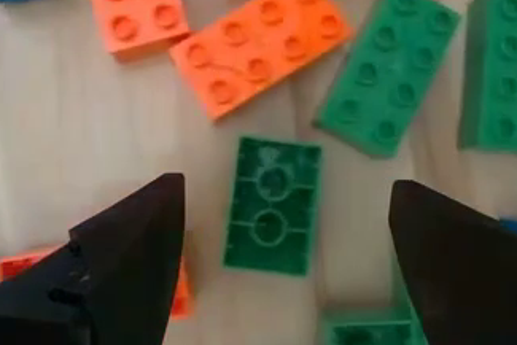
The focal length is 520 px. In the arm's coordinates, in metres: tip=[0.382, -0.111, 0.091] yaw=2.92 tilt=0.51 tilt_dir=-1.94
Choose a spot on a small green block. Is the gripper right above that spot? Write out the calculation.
Small green block: at (274, 199)
Where the gripper would land: (262, 200)
Offset right in the image ≈ 0.004 m
Offset up in the image ≈ 0.000 m
Image right, in the arm's axes = (cos(yaw), sin(yaw)) = (cos(2.92), sin(2.92)) = (-0.976, 0.220)
Image up, in the arm's axes = (-sin(yaw), cos(yaw)) = (-0.220, -0.976)
Move = offset right × image right + offset up × image up = 0.004 × (-0.976, 0.220) + 0.000 × (-0.220, -0.976) = (-0.004, 0.001) m
Target = tip + move = (0.382, -0.111) + (-0.004, 0.001) = (0.378, -0.110) m
Distance to move = √((-0.004)² + 0.001²) = 0.004 m
Lined up (within 0.02 m)? 0.004 < 0.02, so yes
